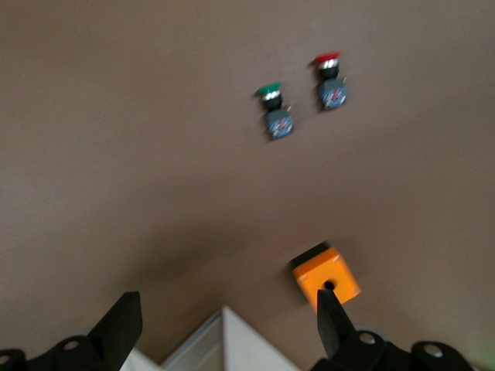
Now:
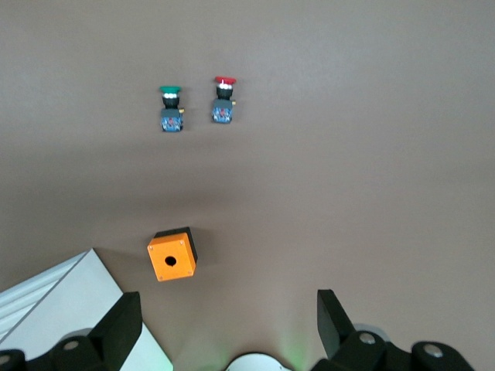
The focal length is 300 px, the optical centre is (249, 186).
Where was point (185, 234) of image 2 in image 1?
[333, 249]
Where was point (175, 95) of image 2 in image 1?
[276, 93]
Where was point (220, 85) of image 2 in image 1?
[324, 64]
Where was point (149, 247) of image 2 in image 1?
[302, 278]
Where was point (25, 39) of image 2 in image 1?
[98, 90]
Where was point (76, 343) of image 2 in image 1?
on the gripper
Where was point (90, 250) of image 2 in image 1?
[223, 307]
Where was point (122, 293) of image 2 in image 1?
[271, 345]
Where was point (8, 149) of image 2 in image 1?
[105, 221]
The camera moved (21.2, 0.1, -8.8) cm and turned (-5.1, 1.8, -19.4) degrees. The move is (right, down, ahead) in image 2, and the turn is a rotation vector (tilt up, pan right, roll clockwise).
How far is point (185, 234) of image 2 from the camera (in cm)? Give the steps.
Match in image 1: (333, 249)
Lens distortion: small
Without the rotation = (333, 249) rotated by (5.1, -1.8, 19.4) degrees = (301, 244)
Disparity in x = 301 − 185 = 116 px
Pixels from centre = 301 − 249 = 52 px
Depth = (focal length × move right − pixels from centre × move ahead) / disparity = (300 × 21.2 − 52 × (-8.8)) / 116 = (6360 − (-457.6)) / 116 = 6817.6 / 116 = 58.8 cm
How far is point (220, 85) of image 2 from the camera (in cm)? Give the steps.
Match in image 1: (324, 64)
Lens distortion: small
Without the rotation = (324, 64) rotated by (5.1, -1.8, 19.4) degrees = (358, 65)
Disparity in x = 358 − 220 = 138 px
Pixels from centre = 358 − 249 = 109 px
Depth = (focal length × move right − pixels from centre × move ahead) / disparity = (300 × 21.2 − 109 × (-8.8)) / 138 = (6360 − (-959.2)) / 138 = 7319.2 / 138 = 53.0 cm
